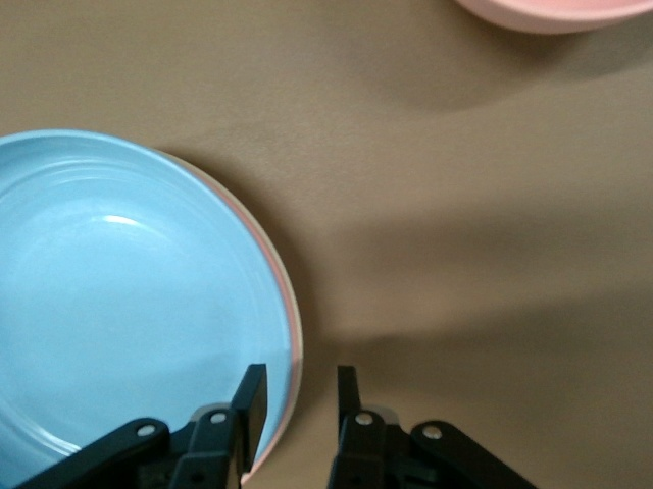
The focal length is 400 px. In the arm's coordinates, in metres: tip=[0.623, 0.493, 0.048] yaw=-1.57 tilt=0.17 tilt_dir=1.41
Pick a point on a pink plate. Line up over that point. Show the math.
Pink plate: pixel (294, 337)
Where the gripper would land: (323, 348)
Error right in the image ≈ -0.009 m
Error up in the image ≈ 0.014 m
Image right, in the arm's axes = (cos(yaw), sin(yaw)) = (cos(-1.57), sin(-1.57)) = (0.001, -1.000)
Image up, in the arm's axes = (-sin(yaw), cos(yaw)) = (1.000, 0.001)
Move = error right × image right + error up × image up = -0.009 × (0.001, -1.000) + 0.014 × (1.000, 0.001) = (0.014, 0.009) m
Goal = tip + move = (0.623, 0.493) + (0.014, 0.009) = (0.637, 0.502) m
Distance to move = √(0.014² + 0.009²) = 0.017 m
Lined up already (within 0.02 m)? 0.017 < 0.02, so yes
